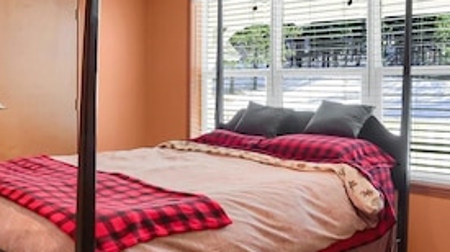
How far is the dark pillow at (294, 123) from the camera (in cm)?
387.1
